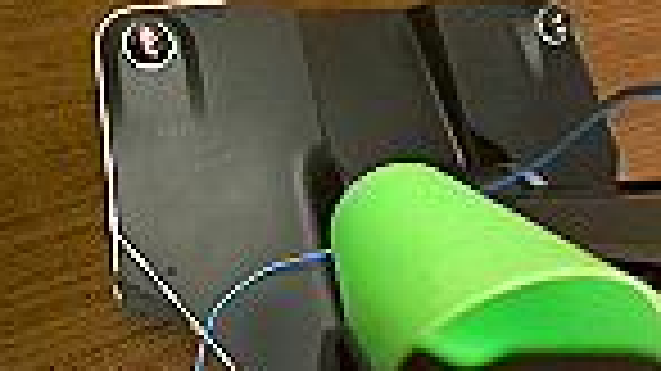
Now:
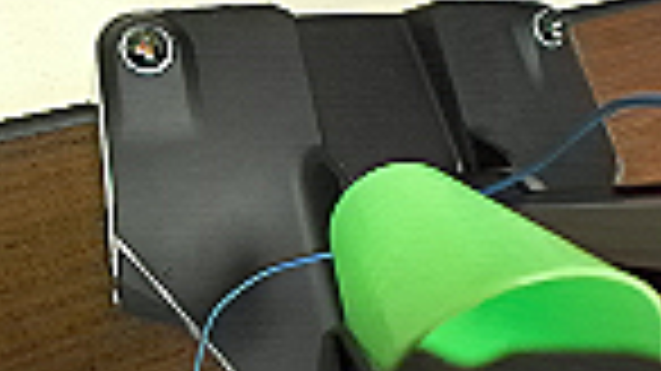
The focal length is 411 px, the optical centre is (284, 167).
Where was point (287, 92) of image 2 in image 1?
[289, 89]
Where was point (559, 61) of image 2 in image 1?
[562, 57]
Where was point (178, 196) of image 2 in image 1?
[180, 193]
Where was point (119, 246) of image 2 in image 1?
[120, 240]
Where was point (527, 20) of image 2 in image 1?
[531, 16]
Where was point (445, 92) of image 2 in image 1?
[447, 89]
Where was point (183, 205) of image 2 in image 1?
[184, 202]
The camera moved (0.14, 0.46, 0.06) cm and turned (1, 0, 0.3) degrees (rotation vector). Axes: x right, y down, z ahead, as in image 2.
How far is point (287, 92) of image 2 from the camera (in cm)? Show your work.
Match in image 1: (289, 89)
Lens distortion: small
Without the rotation = (289, 89) rotated by (-1, 0, -0.3) degrees = (289, 96)
Shift in y = 96 - 92 = 4 px, too small to triangulate
Estimated depth ≈ 45.5 cm
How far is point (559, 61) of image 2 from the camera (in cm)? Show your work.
Match in image 1: (562, 57)
Lens distortion: small
Without the rotation = (562, 57) rotated by (-1, 0, -0.3) degrees = (560, 63)
Shift in y = 63 - 61 = 2 px, too small to triangulate
Estimated depth ≈ 57.3 cm
